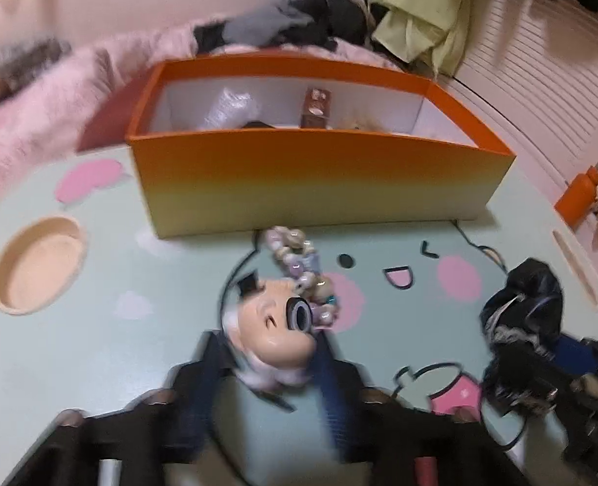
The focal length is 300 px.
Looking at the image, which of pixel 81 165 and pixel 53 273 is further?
pixel 81 165

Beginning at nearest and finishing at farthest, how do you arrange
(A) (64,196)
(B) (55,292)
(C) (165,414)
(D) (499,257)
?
(C) (165,414), (B) (55,292), (A) (64,196), (D) (499,257)

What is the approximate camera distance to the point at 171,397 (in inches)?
2.77

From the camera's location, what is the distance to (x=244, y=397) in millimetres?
110

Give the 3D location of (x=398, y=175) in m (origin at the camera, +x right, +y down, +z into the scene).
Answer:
(0.055, -0.037, 0.157)

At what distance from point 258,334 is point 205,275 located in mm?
59

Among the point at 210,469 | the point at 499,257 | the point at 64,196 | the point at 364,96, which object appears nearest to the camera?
the point at 210,469

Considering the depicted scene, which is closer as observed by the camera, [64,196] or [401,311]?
[401,311]

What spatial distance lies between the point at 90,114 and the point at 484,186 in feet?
1.201

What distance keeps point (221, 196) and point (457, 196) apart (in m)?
0.152

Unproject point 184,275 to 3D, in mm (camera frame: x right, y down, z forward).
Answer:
(-58, 16, 144)

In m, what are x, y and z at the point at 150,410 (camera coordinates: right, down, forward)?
(-0.038, 0.044, 0.063)

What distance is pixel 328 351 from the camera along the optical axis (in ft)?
0.324

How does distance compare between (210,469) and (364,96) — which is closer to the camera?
(210,469)

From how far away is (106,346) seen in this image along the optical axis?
0.112m

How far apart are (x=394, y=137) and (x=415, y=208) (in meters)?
0.064

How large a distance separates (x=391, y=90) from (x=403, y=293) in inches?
7.42

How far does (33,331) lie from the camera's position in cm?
10.5

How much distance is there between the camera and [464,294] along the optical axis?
16.3cm

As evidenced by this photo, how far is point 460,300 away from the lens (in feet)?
0.523

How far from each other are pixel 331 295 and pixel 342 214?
52mm

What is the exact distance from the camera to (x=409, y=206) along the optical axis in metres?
0.182

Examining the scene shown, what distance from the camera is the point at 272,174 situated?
14.0 centimetres
